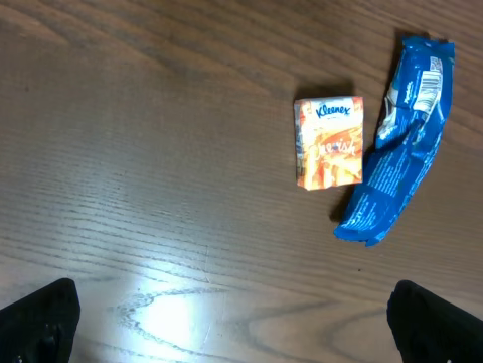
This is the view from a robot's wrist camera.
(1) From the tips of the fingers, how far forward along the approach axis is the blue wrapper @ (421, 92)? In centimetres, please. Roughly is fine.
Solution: 21cm
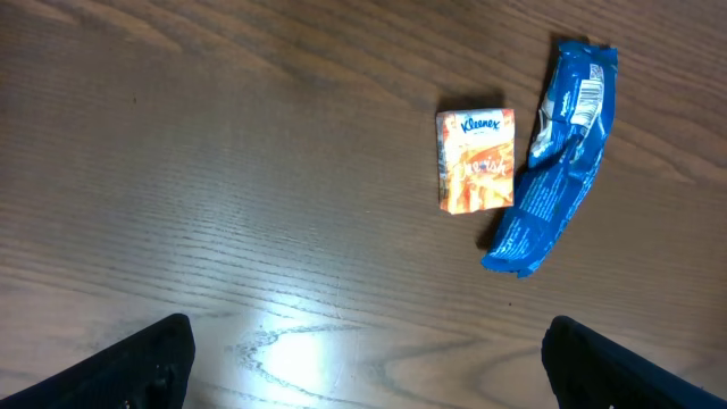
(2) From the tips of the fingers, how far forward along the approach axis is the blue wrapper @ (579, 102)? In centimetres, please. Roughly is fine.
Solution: 21cm
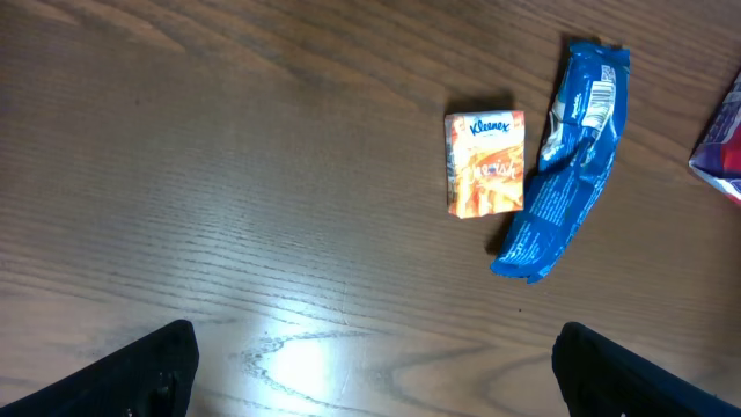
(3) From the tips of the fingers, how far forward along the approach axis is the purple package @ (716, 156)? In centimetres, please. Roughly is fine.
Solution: 24cm
